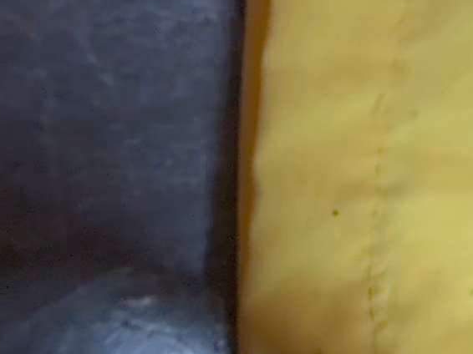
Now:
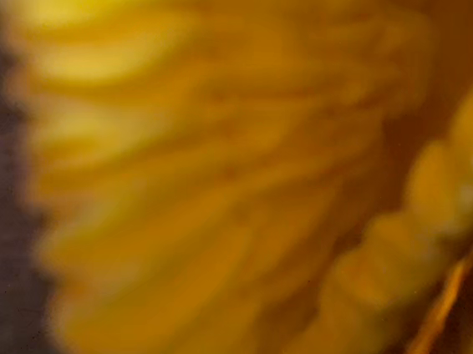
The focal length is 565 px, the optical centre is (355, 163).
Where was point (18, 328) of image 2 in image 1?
[155, 93]
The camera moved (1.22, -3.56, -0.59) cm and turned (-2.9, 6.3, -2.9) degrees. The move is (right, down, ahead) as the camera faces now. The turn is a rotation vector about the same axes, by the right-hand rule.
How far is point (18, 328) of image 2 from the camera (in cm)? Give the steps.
Same point in image 1: (155, 93)
Lens distortion: small, but non-square pixels can throw off triangulation
Depth by eye ≈ 7.8 cm
